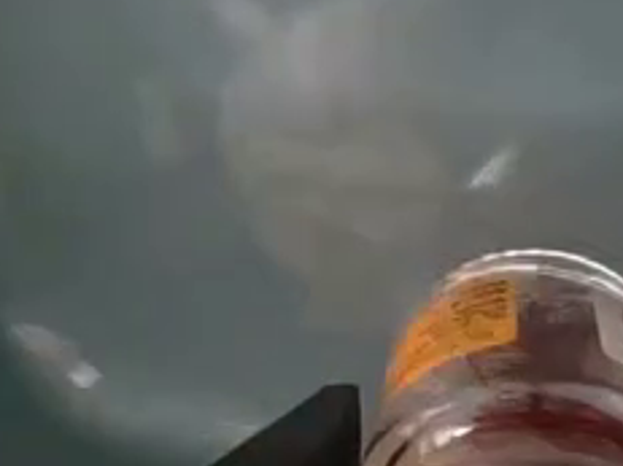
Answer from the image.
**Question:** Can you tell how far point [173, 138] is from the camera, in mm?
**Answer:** 207 mm

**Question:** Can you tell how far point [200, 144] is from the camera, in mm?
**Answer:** 204 mm

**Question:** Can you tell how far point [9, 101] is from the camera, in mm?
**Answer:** 225 mm

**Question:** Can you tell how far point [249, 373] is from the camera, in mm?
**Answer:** 228 mm

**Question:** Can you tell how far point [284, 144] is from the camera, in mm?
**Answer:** 193 mm

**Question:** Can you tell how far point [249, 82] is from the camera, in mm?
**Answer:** 190 mm

